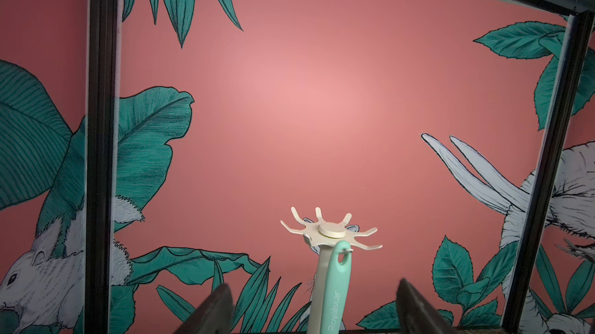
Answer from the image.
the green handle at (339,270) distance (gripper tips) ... 3.7 inches.
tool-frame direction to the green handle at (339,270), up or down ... Down.
